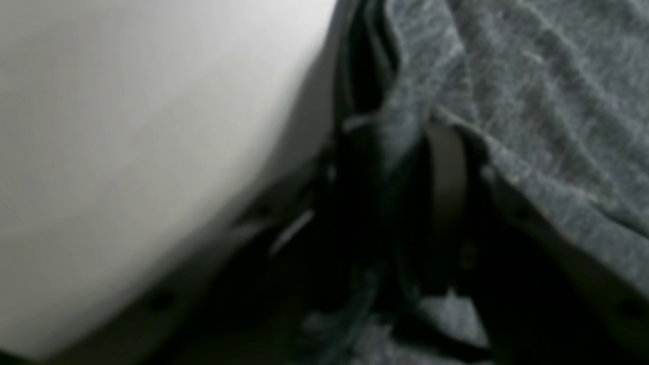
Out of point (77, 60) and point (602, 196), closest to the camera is point (77, 60).
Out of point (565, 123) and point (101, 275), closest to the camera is point (101, 275).
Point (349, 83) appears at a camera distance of 11.0 cm.
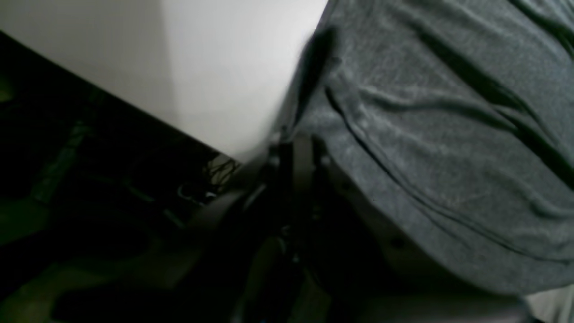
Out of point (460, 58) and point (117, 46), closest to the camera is point (117, 46).
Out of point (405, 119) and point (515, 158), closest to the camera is point (405, 119).
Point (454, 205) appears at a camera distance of 22.0 cm.
